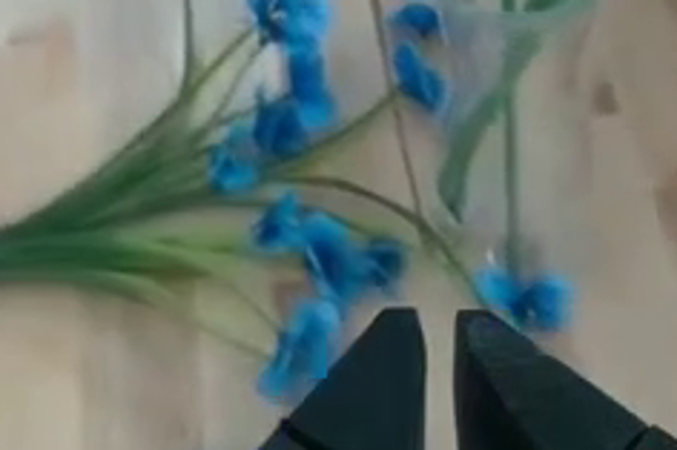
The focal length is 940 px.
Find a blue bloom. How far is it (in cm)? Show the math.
Position in the image: (535, 302)
Edge pixels: (484, 297), (572, 306)
Apparent span = √((572 - 484)² + (306 - 297)²) = 88 px
Physical span ≈ 3.1 cm
Depth = focal length × physical span / apparent span = 940 × 3.1 / 88 = 33.1 cm
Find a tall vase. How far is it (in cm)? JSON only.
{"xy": [523, 210], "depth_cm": 35.0}
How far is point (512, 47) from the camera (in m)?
0.228
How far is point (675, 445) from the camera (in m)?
0.069
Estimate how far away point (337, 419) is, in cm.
7.6
